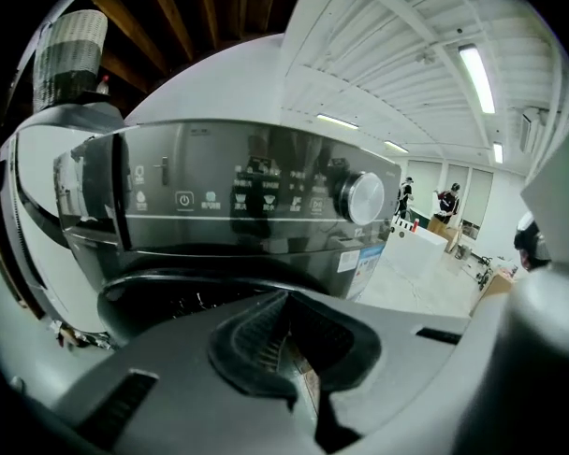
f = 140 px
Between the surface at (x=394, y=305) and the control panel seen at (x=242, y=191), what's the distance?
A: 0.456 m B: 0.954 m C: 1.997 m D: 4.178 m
C

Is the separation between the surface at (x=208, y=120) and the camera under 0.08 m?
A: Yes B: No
B

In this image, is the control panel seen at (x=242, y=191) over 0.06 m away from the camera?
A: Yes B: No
A

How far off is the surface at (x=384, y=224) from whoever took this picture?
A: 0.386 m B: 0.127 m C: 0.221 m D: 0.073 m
C

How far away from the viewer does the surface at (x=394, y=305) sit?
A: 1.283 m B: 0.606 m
A

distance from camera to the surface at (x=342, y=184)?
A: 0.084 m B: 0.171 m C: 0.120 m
B

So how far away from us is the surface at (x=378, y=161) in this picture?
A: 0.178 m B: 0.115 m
A

